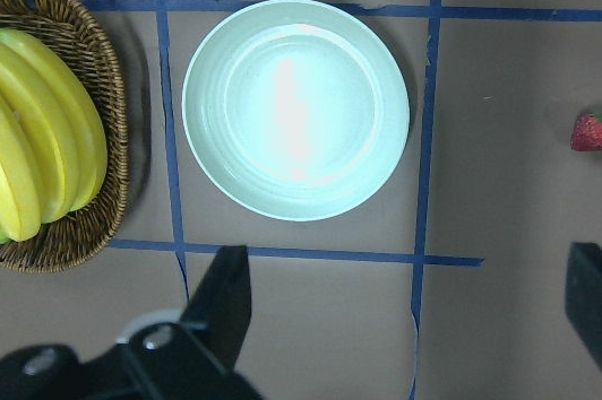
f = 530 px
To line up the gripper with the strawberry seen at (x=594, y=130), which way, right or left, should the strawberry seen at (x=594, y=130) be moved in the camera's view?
left
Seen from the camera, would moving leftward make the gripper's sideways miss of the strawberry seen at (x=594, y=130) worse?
yes
